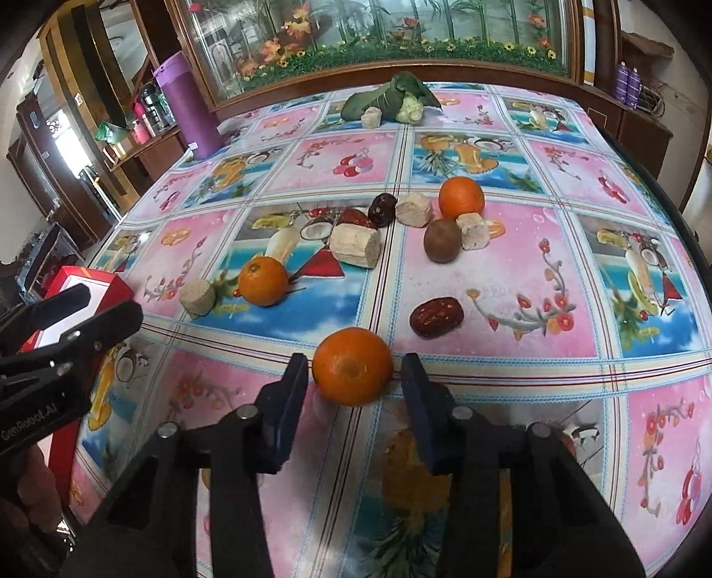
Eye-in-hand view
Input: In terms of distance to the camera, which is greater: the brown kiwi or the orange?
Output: The brown kiwi
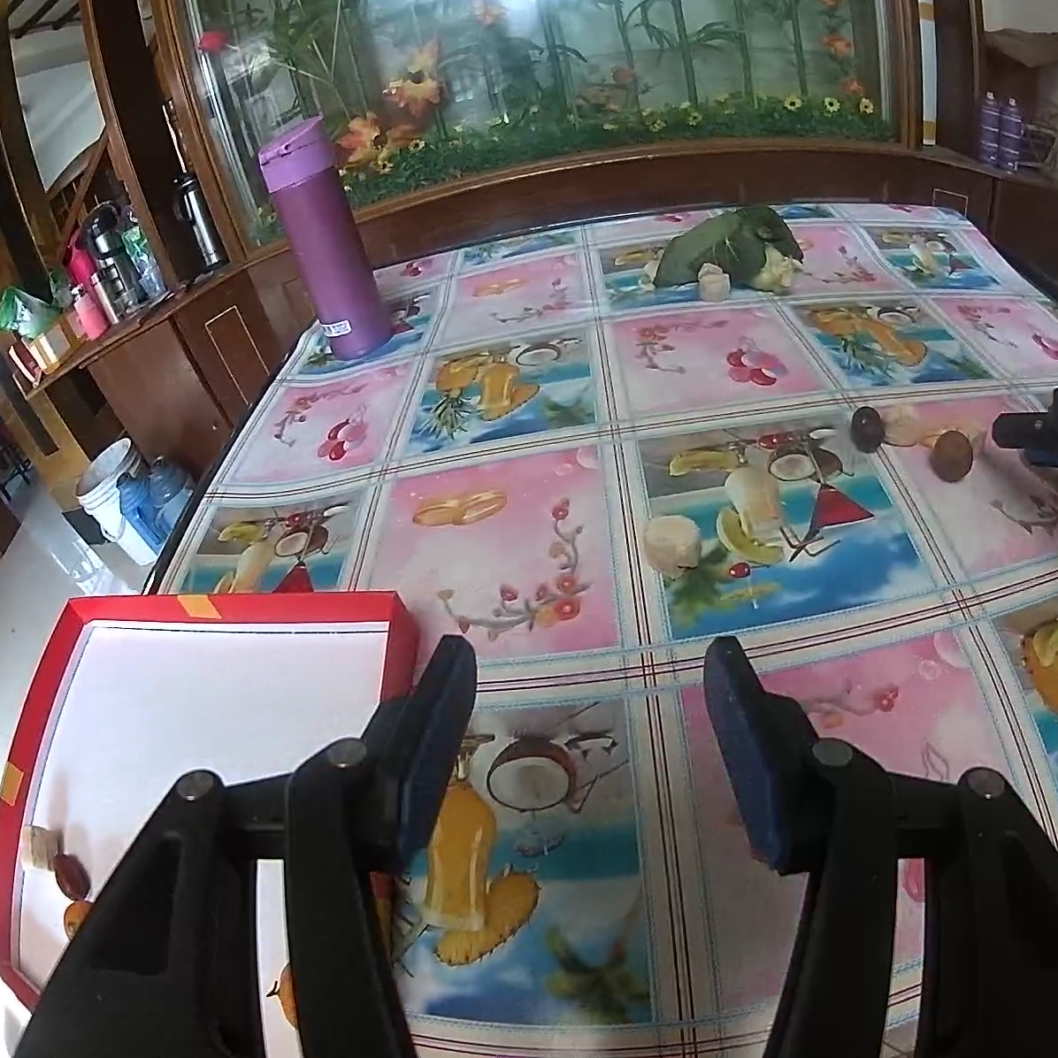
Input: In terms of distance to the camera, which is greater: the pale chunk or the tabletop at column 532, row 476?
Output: The tabletop
